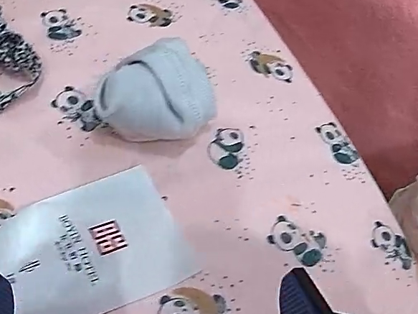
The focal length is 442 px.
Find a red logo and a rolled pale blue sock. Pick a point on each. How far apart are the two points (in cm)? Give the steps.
Red logo: at (109, 238), depth ~ 22.1 cm
Rolled pale blue sock: at (155, 98), depth ~ 23.4 cm
Offset in the image plane ~ 7.6 cm
Depth offset = 23.4 - 22.1 = 1.3 cm
Straight-line distance = sqrt(offset in the image plane**2 + depth offset**2) = sqrt(7.6**2 + 1.3**2) = 7.7 cm
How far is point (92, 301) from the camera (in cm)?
20.2
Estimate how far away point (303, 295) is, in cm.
10.1
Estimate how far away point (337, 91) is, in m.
0.46
